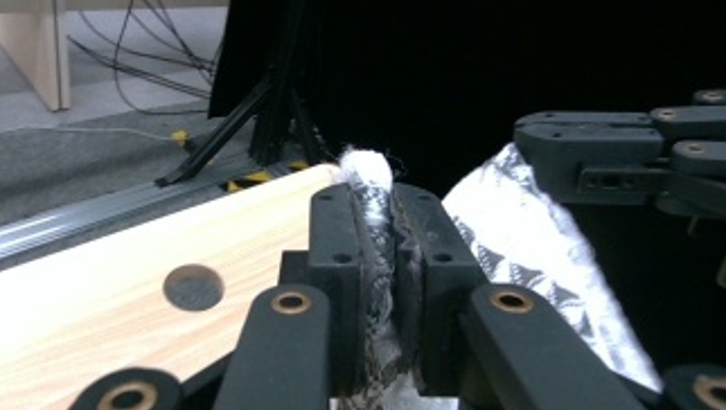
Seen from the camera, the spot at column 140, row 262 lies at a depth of 40.2 cm.
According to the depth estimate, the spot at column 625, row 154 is 15.3 cm from the camera.
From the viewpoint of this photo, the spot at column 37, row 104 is 142.8 cm away.
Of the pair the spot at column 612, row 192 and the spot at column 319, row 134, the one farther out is the spot at column 319, row 134.
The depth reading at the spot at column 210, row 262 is 42.6 cm.
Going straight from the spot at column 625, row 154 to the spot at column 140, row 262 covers 37.0 cm.
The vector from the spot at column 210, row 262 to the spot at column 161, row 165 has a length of 111.0 cm.
